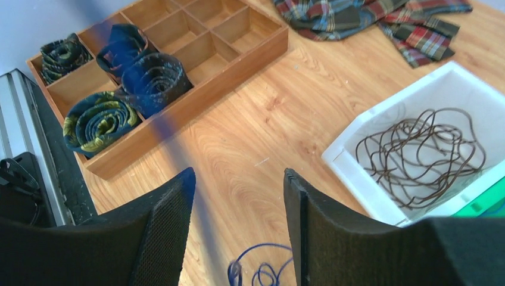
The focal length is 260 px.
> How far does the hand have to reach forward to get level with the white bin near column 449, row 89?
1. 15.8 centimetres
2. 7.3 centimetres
1.
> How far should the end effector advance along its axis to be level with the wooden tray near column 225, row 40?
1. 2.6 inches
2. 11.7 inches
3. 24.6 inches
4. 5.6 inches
2.
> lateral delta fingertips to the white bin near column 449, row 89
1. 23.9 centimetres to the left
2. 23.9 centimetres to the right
2.
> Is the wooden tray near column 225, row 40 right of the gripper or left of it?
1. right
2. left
2.
